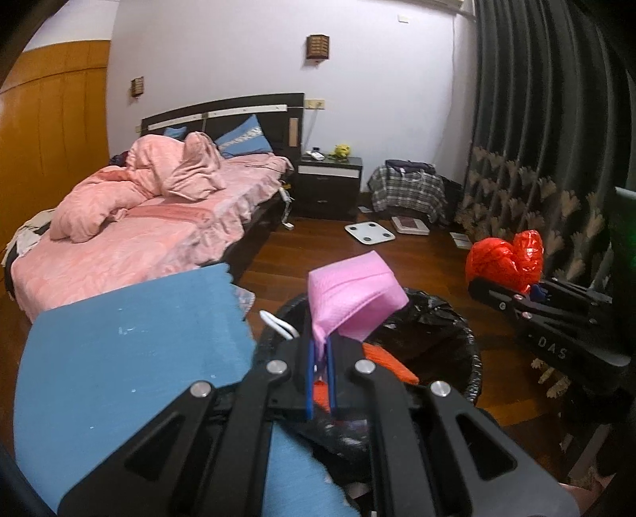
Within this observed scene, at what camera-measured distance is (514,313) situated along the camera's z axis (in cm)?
11.1

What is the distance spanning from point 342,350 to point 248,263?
1.340m

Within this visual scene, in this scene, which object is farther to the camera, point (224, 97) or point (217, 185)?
point (224, 97)

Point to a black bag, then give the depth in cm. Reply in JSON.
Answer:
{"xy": [437, 318], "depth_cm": 39.4}

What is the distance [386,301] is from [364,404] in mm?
62

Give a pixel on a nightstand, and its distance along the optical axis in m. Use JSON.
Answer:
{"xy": [330, 187], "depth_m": 1.814}

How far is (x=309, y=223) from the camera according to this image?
75.29 inches

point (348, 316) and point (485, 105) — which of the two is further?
point (485, 105)

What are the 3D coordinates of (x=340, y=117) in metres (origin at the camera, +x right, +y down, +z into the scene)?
(0.186, -1.240, 1.847)

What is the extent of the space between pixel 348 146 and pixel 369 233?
779mm

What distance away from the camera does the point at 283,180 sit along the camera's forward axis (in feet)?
5.960

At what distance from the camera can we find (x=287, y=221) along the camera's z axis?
75.02 inches

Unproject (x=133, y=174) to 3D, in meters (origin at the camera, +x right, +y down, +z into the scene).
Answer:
(-1.003, -0.471, 0.975)

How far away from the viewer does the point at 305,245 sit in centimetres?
162.7

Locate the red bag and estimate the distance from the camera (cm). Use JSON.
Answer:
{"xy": [504, 258], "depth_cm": 13.9}

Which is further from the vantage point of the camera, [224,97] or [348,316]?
[224,97]

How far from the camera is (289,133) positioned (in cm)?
191.6

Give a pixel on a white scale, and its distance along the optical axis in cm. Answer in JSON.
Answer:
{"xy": [370, 231], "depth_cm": 180.5}

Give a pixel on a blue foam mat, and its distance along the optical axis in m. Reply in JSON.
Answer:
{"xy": [131, 350], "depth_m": 0.300}

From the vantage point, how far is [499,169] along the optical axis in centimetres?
122.9

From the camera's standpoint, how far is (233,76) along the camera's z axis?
170.9cm

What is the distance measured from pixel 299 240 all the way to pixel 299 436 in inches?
58.68

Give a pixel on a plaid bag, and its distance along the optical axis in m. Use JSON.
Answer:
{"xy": [410, 191], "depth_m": 1.840}
